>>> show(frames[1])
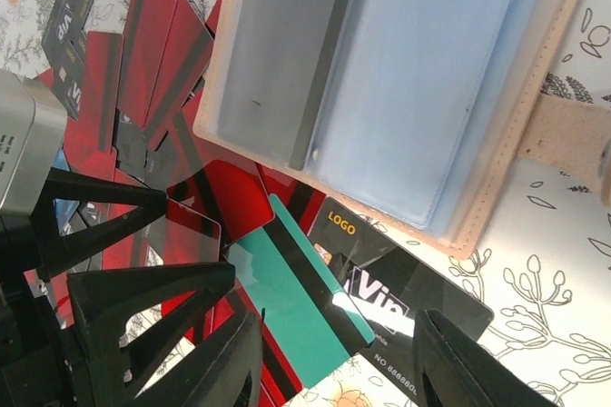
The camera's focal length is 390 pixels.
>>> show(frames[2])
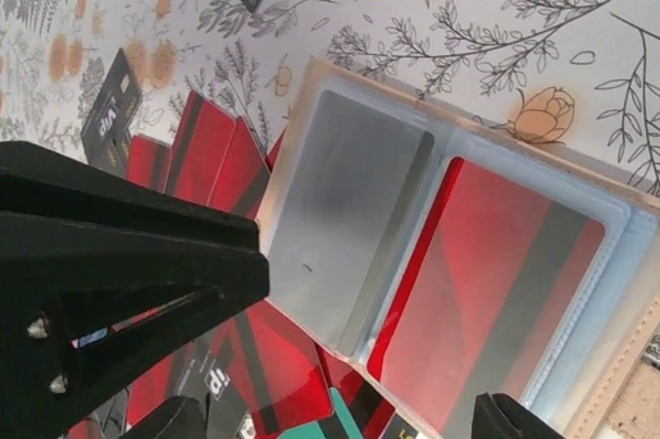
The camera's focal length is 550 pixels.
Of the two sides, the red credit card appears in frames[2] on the right.
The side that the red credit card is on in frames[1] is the left.
